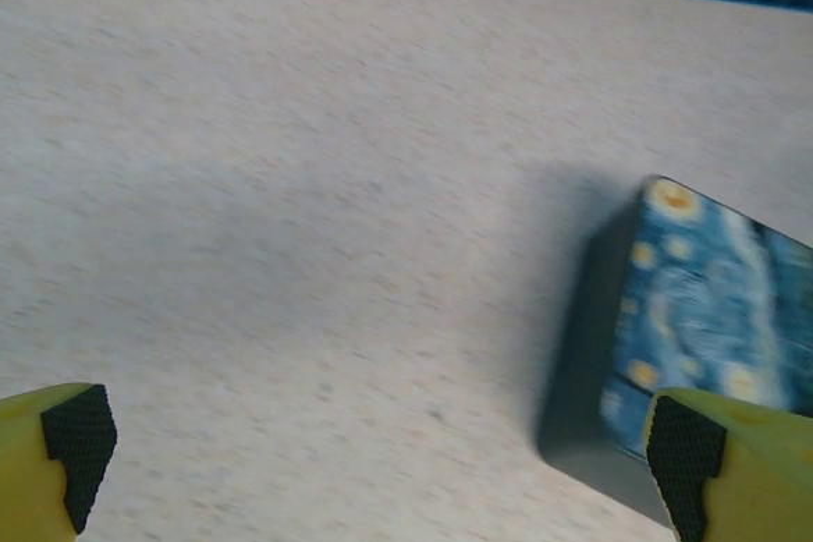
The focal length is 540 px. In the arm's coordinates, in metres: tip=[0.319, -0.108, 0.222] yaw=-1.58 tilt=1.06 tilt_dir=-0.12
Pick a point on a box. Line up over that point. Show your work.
Box: pixel (693, 298)
Spot straight below the gripper: (289, 512)
Offset right in the image ~ 0.201 m
Offset up in the image ~ 0.101 m
Image right, in the arm's axes = (cos(yaw), sin(yaw)) = (cos(-1.58), sin(-1.58)) = (-0.009, -1.000)
Image up, in the arm's axes = (-sin(yaw), cos(yaw)) = (1.000, -0.009)
Move = offset right * image right + offset up * image up = 0.201 * (-0.009, -1.000) + 0.101 * (1.000, -0.009) = (0.099, -0.202) m
New position = tip + move = (0.319, -0.108) + (0.099, -0.202) = (0.418, -0.310) m
Distance to move = sqrt(0.099**2 + (-0.202)**2) = 0.225 m
Lined up to begin with (within 0.02 m)? 0.225 >= 0.02, so no
